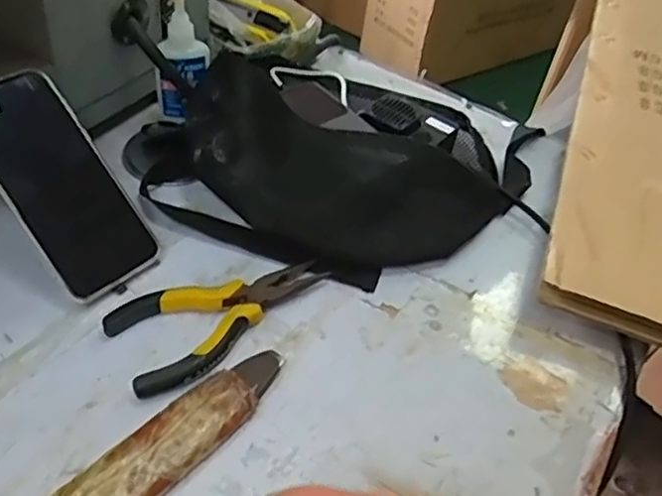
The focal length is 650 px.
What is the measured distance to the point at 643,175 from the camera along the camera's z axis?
0.568m

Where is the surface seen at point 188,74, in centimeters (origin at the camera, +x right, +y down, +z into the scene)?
(-12.5, -15.1, 56.3)

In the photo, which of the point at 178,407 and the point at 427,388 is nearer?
the point at 178,407

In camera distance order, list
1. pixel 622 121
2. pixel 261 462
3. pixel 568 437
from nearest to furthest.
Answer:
pixel 261 462
pixel 568 437
pixel 622 121

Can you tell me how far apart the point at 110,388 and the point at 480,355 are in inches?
9.75

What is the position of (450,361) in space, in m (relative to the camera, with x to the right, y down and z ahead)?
(0.081, 0.077, 0.448)

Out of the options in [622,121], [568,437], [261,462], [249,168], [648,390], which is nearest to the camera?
[261,462]

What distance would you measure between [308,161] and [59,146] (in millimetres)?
182

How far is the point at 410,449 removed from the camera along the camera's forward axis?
0.399 meters

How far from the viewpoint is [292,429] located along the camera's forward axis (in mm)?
397

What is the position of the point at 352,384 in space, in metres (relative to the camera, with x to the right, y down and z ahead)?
(0.014, 0.089, 0.426)

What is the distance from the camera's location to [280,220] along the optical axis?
48.2cm

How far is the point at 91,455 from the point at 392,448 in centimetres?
17.8

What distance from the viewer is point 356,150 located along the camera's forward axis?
50.5 cm

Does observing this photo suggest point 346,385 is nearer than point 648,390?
Yes

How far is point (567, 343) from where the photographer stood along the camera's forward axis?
47.1 cm

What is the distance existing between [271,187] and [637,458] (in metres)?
0.931

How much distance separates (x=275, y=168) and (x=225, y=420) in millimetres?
194

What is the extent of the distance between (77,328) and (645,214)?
1.484ft

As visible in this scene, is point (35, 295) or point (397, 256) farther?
point (397, 256)

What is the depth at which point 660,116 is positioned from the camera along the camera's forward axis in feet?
2.122

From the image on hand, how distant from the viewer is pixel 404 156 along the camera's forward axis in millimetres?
500

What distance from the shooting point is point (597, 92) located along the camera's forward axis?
67.4 centimetres
